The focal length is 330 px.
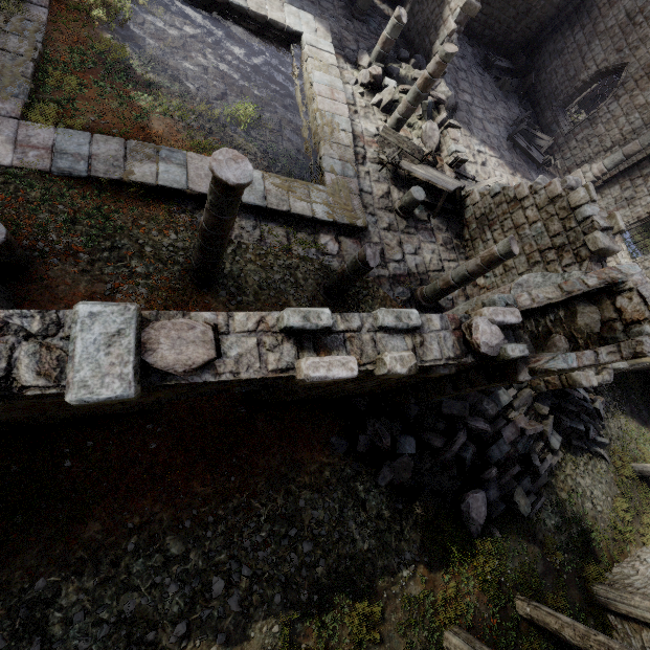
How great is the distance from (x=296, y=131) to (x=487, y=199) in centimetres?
717

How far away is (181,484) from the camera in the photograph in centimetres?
613

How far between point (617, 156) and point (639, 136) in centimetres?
100

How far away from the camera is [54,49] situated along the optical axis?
27.5ft

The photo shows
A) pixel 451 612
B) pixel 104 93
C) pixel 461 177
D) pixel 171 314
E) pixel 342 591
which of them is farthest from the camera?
pixel 461 177

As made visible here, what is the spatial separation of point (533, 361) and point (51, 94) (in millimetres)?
11731

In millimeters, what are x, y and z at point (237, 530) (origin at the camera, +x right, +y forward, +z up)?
(-1649, 6242, -3843)

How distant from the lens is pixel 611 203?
1690 cm

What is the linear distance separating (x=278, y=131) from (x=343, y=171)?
255 centimetres

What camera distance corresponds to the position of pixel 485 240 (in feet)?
40.1

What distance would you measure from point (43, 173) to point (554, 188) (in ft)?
43.3

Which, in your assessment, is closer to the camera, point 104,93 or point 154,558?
point 154,558

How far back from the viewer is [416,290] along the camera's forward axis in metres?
11.1

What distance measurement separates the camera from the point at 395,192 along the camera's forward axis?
40.3 ft

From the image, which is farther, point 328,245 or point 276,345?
point 328,245

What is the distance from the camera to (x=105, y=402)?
9.04ft

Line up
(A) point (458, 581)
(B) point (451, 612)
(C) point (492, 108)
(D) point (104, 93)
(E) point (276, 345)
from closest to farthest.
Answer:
(E) point (276, 345) < (B) point (451, 612) < (A) point (458, 581) < (D) point (104, 93) < (C) point (492, 108)

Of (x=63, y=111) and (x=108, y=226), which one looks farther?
(x=63, y=111)

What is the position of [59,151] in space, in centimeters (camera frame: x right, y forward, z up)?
(-590, 740, 385)

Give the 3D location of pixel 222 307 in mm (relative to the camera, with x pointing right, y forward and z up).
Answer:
(-2421, 7877, 419)

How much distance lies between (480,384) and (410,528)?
4.44 metres

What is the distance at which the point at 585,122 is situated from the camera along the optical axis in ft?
59.0

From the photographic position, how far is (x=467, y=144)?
1559 centimetres
